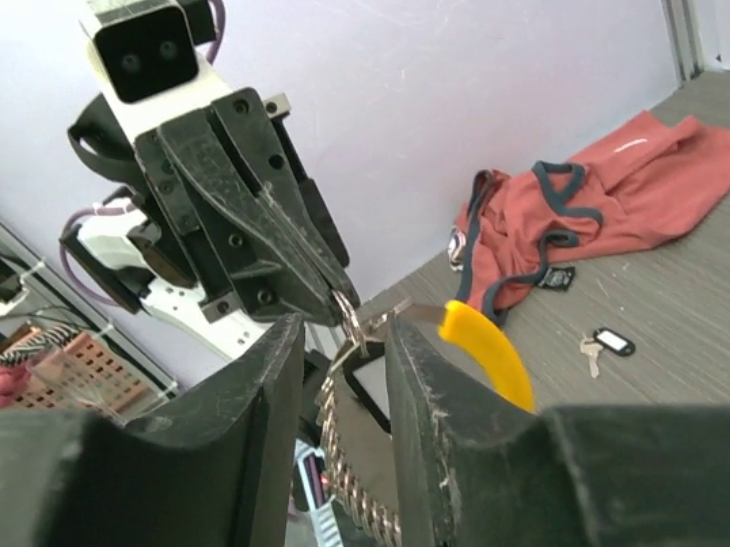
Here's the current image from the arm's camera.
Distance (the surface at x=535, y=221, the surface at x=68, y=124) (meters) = 0.615
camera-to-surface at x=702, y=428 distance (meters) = 0.035
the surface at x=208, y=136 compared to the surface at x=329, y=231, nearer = surface at x=208, y=136
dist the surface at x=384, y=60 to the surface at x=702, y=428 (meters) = 0.781
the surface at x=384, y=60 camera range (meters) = 0.750
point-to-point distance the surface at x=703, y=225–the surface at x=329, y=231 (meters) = 0.547
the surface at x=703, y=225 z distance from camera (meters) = 0.629
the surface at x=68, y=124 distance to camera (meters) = 0.655
